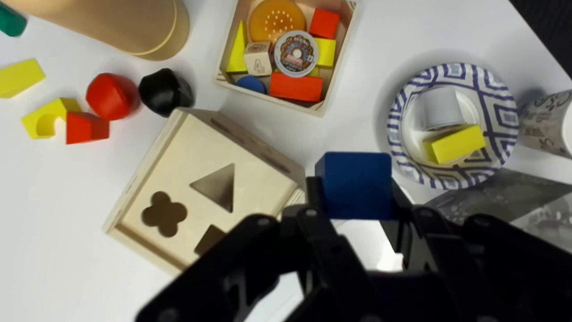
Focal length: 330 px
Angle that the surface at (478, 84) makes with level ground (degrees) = 43
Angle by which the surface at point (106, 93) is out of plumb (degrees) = 83
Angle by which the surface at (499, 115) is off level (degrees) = 51
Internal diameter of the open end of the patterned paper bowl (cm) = 13.7
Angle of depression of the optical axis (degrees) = 82
